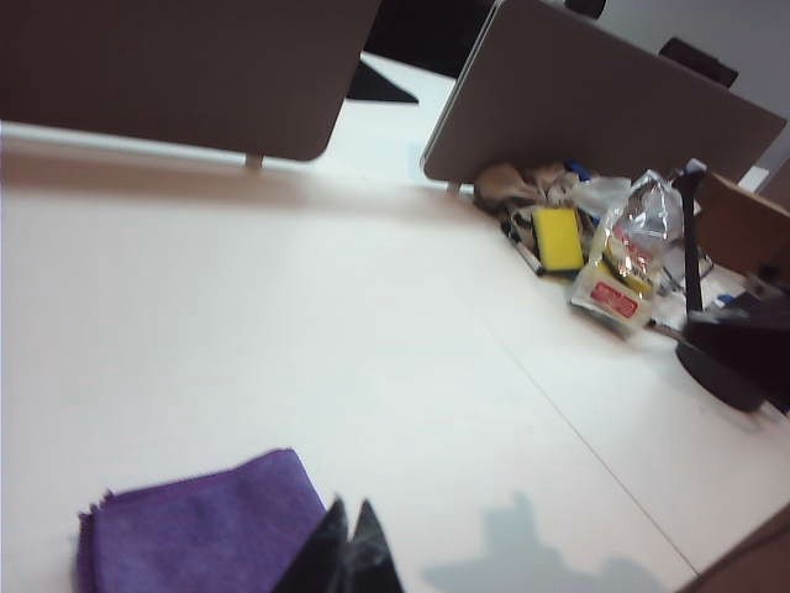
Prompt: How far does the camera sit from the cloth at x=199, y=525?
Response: roughly 37.2 cm

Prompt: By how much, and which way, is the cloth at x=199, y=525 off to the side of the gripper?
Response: 12.9 cm left

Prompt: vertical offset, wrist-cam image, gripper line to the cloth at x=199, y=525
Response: 23.3 cm down

